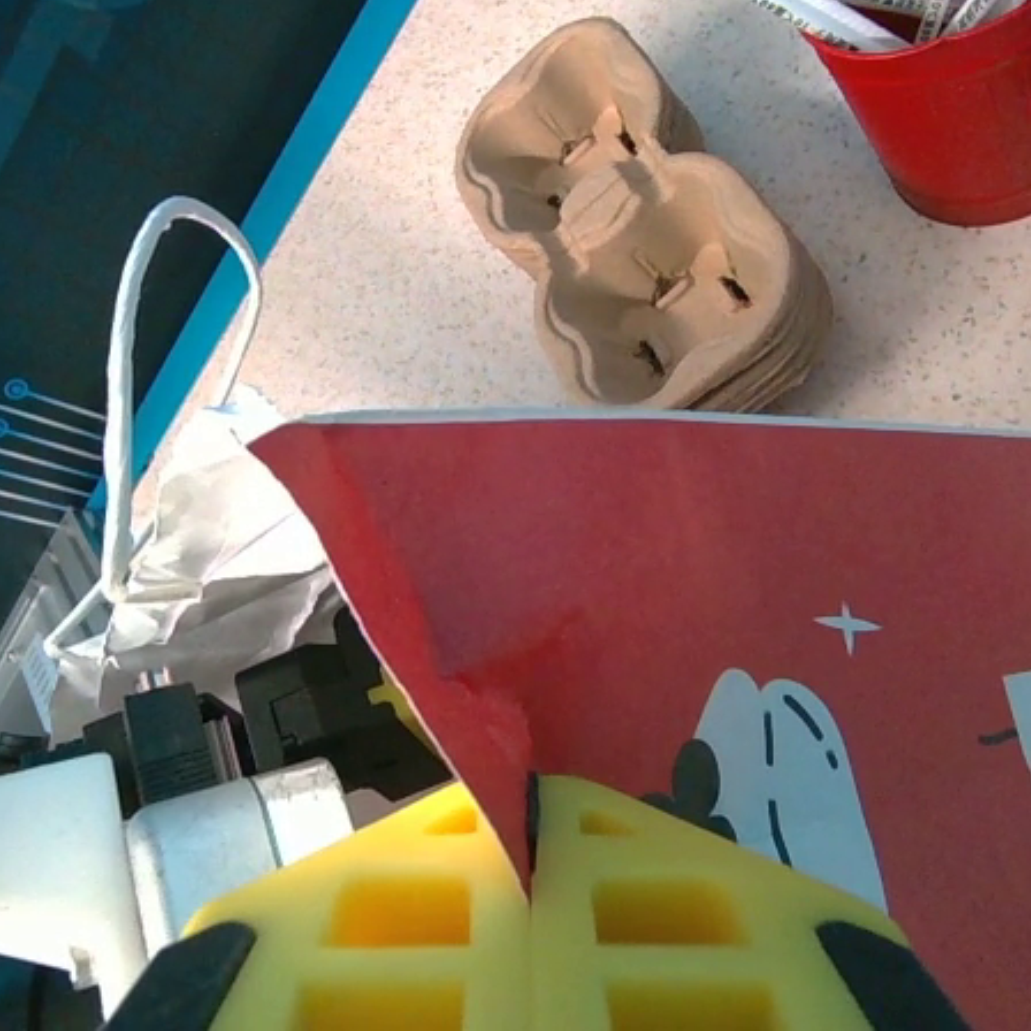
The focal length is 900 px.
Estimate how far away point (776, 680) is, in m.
0.119
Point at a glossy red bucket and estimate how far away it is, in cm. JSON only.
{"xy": [988, 123], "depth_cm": 30.9}
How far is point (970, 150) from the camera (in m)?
0.325
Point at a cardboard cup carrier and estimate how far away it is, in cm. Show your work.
Location: (682, 300)
Opposite edges: (536, 322), (727, 166)
Span in the image = sqrt((727 - 536)^2 + (322 - 166)^2) = 247 px
Physical span ≈ 9.9 cm
Depth = focal length * physical span / span in the image = 900 * 9.9 / 247 = 36.1 cm
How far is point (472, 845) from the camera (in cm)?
7.4
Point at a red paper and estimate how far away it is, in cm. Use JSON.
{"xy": [590, 594], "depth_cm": 10.4}
